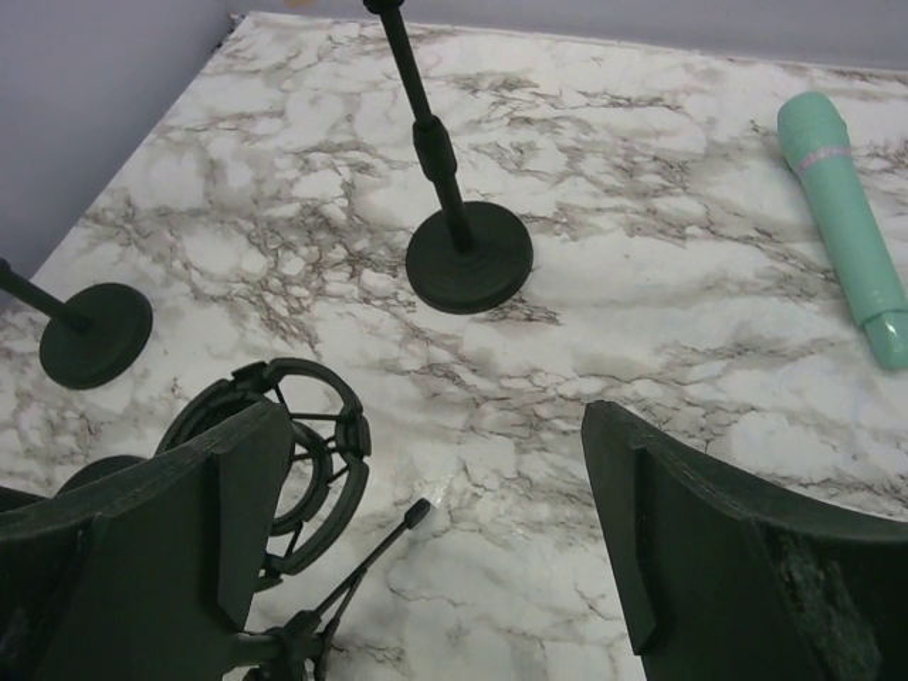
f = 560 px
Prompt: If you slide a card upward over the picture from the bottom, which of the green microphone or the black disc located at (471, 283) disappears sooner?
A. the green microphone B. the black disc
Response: B

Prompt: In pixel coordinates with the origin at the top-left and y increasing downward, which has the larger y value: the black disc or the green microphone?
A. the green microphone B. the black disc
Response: B

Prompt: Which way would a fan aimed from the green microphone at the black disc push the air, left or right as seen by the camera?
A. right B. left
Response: B

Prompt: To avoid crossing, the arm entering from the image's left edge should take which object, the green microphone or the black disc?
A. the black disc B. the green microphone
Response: A

